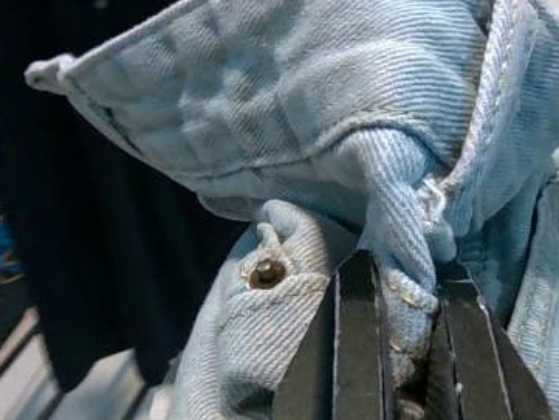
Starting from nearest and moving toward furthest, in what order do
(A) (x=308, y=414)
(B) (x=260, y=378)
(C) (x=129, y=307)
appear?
(A) (x=308, y=414), (B) (x=260, y=378), (C) (x=129, y=307)

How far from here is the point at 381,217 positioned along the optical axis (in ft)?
0.29

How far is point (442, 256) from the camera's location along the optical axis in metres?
0.09

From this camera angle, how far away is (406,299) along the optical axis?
87 millimetres

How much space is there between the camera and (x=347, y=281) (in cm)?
8.7

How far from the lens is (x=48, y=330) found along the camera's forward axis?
31.47 inches

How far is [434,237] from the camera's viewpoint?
0.09 metres

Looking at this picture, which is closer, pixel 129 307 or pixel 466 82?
pixel 466 82

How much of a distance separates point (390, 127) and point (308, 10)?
32 mm

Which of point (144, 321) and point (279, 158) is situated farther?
point (144, 321)

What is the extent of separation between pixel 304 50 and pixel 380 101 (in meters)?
0.02

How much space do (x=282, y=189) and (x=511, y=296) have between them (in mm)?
54

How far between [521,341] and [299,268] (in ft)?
0.13

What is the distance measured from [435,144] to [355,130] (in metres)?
0.01

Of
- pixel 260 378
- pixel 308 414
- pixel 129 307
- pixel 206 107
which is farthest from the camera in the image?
pixel 129 307

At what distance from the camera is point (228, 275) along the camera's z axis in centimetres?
12.5

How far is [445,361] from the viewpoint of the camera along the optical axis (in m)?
0.08

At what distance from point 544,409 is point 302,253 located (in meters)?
0.05

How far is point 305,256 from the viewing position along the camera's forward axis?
4.46 inches

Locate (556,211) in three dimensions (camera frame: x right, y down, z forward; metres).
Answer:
(0.062, 0.000, 0.133)

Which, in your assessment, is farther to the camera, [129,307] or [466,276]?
[129,307]

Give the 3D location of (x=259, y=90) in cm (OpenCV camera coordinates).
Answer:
(-0.4, -2.4, 12.8)

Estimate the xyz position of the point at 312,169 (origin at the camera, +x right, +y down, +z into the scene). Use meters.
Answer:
(0.006, -0.007, 0.114)
